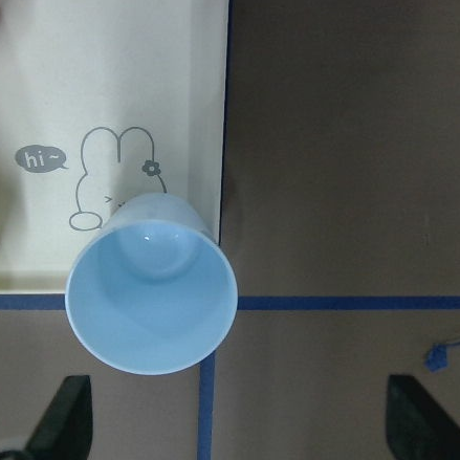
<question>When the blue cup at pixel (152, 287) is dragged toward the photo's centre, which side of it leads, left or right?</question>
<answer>Right</answer>
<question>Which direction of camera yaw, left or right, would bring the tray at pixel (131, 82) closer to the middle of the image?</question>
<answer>Left</answer>
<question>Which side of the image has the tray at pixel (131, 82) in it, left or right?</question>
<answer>Left</answer>
